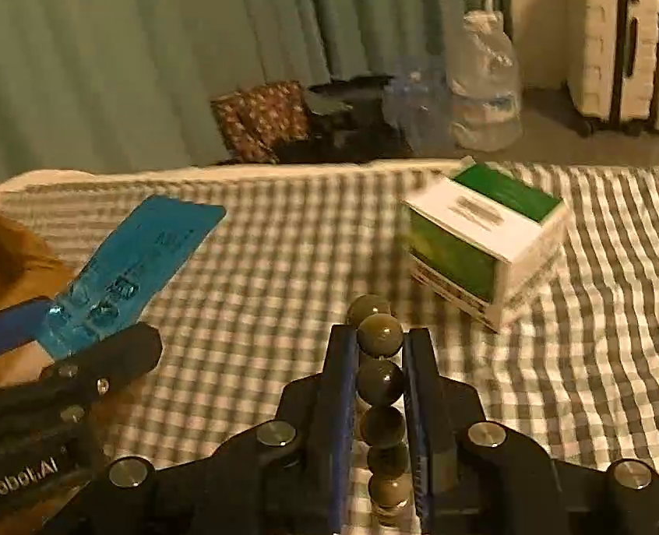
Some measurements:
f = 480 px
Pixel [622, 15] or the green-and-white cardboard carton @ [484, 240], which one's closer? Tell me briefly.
That would be the green-and-white cardboard carton @ [484, 240].
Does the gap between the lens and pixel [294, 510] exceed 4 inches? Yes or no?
No.
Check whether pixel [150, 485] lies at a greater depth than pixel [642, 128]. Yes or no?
No.
